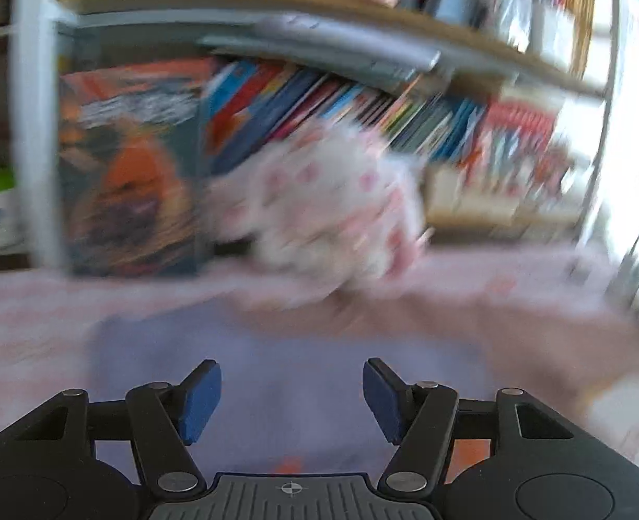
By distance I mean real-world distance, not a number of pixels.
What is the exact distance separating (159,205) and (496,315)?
1.273ft

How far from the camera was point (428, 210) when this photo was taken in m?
0.587

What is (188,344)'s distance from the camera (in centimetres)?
29.3

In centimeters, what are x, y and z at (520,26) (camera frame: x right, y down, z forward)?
(30.4, -34.7, 44.8)

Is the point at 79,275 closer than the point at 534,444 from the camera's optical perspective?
No

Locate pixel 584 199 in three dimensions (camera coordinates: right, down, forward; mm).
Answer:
(559, -131, 675)

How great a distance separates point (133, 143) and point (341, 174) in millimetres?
218

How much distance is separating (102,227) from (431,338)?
14.05 inches

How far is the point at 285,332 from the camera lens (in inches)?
13.13

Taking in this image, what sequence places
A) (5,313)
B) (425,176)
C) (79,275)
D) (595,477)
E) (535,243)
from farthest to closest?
(535,243)
(425,176)
(79,275)
(5,313)
(595,477)

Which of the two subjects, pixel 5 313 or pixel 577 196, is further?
pixel 577 196

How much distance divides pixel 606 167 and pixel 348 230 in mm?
622

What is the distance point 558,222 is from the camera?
27.20 inches

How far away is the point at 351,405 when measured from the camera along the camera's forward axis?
26.3cm

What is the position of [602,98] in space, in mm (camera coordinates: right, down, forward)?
(571, -324, 579)

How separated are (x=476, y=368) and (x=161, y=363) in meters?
0.269

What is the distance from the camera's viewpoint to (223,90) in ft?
1.500

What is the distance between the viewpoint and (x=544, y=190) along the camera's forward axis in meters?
0.655

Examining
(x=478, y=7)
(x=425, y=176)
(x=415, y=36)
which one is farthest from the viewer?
(x=425, y=176)

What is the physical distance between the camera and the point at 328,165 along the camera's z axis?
1.305 feet

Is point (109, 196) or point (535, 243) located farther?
point (535, 243)

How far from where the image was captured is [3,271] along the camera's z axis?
0.366m

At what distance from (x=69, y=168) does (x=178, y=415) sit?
1.229 ft
